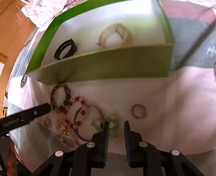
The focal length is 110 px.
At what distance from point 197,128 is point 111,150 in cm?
13.0

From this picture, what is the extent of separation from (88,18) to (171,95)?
0.952 feet

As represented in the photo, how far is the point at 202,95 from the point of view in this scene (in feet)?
0.357

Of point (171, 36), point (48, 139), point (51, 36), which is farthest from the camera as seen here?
point (51, 36)

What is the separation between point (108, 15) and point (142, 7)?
9.3 centimetres

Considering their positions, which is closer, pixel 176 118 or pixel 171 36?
pixel 171 36

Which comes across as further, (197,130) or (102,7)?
(102,7)

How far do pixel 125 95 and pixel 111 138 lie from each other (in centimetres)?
6.6

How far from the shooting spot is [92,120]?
163 mm

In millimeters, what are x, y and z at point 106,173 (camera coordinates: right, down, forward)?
(-5, 130, 123)

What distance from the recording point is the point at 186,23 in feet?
0.511

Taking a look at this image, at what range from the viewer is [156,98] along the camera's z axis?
13.6cm

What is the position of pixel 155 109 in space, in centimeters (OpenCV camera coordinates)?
(6.5, 2.9, 13.2)

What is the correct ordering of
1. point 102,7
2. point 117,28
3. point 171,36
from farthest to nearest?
point 102,7
point 117,28
point 171,36

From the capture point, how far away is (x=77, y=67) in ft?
0.478

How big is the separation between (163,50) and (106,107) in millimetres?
113

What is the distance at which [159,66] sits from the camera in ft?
0.388

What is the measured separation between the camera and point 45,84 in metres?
0.242

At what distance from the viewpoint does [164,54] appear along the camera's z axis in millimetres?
95

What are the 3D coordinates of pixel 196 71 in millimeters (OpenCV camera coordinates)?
(137, -30, 122)

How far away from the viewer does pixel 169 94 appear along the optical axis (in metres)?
0.130

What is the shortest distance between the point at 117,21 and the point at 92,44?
8.8 centimetres

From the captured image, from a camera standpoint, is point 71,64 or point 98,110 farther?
point 98,110
